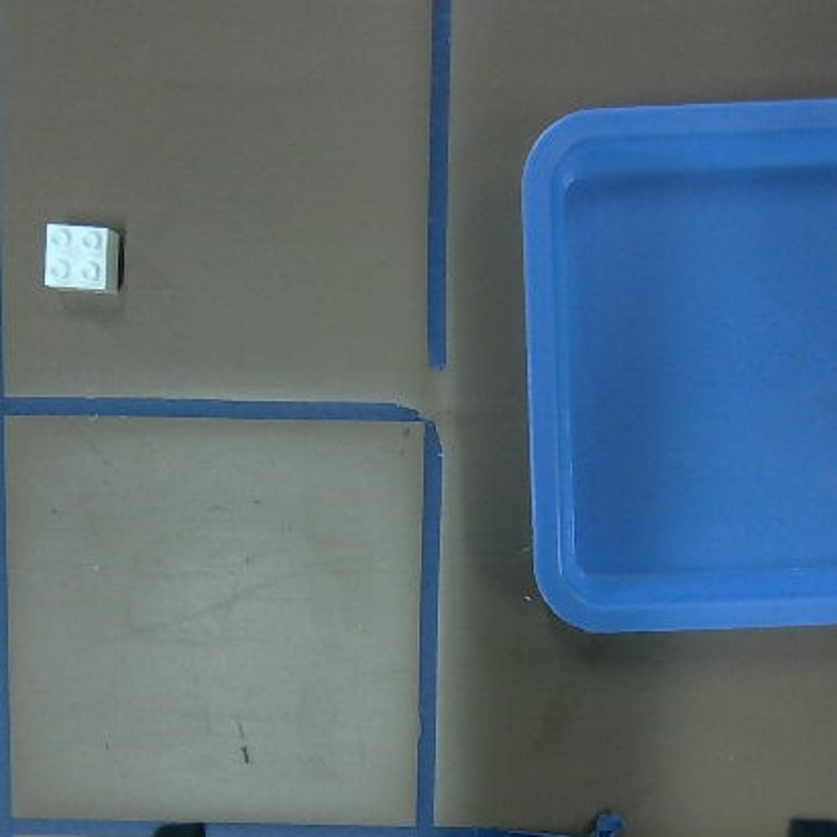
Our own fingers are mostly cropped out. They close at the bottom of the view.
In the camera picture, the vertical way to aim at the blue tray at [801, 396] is up.
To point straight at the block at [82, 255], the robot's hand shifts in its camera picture up.
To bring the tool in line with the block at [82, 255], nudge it left.
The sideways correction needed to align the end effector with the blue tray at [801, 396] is 19 centimetres to the right.
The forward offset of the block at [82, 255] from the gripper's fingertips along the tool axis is 35 centimetres.
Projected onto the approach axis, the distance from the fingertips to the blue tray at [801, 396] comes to 36 centimetres.
